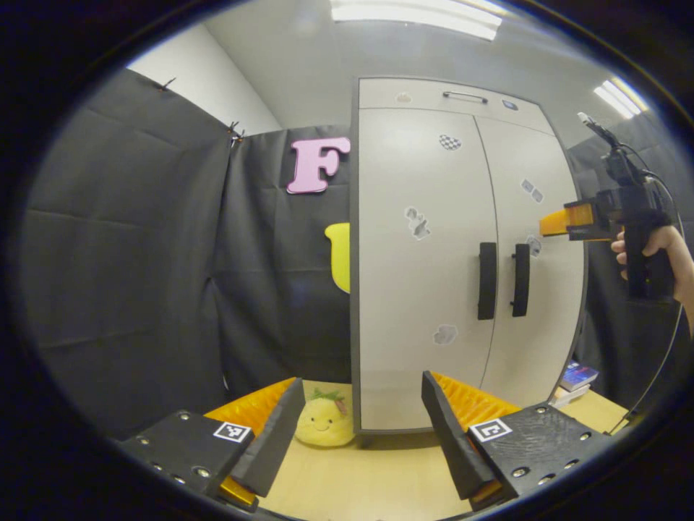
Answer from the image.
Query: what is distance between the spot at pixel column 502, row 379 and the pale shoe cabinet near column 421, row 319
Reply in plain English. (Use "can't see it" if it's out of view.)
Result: Measured point to point, the spot at pixel column 502, row 379 and the pale shoe cabinet near column 421, row 319 are 26.7 cm apart.
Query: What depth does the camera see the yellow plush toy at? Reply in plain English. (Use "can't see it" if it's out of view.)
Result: Measured from the camera, the yellow plush toy is 44.6 cm away.
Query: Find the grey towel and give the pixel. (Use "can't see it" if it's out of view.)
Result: can't see it
